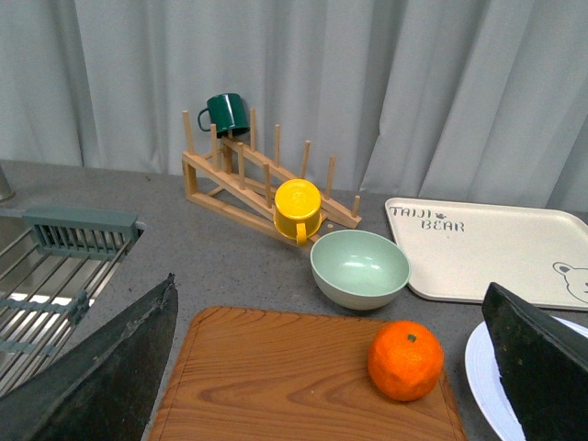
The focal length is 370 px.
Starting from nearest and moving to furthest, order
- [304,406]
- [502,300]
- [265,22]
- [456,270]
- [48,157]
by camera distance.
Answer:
[502,300], [304,406], [456,270], [265,22], [48,157]

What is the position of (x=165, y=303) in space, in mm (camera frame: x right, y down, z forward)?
(-31, 19, 89)

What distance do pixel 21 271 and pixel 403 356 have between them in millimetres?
648

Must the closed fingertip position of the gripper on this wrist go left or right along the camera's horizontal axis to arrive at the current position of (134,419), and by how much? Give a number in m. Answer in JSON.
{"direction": "left", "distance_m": 0.045}

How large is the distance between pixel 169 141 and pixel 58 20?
28.6cm

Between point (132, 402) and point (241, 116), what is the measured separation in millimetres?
683

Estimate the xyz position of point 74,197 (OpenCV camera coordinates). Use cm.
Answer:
(-43.4, -5.8, 72.3)

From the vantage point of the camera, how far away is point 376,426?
36.3cm

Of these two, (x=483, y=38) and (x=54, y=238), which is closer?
(x=483, y=38)

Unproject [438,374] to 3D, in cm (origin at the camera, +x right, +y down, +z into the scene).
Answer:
(14.4, 14.8, 36.2)

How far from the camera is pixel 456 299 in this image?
1.718 feet

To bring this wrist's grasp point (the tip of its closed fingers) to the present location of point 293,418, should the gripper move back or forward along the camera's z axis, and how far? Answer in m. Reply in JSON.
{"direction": "forward", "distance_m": 0.263}

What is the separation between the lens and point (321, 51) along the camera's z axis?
65.0cm

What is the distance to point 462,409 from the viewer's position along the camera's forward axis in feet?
1.282

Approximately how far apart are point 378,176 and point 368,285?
1.001 feet

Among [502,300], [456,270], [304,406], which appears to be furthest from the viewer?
[456,270]

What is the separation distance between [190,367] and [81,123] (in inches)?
25.40

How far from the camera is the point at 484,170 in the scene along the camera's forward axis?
745 mm

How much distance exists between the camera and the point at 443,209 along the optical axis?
751 millimetres

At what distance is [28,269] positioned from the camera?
0.642m

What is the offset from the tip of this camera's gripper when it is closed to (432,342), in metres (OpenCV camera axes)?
(0.130, 0.099, 0.268)

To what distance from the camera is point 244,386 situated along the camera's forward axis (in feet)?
1.280

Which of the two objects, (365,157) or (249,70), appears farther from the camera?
(365,157)

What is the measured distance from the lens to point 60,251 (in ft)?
2.237

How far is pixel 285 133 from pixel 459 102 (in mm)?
330

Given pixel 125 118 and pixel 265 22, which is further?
pixel 125 118

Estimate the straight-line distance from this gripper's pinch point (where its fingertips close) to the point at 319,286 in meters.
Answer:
0.393
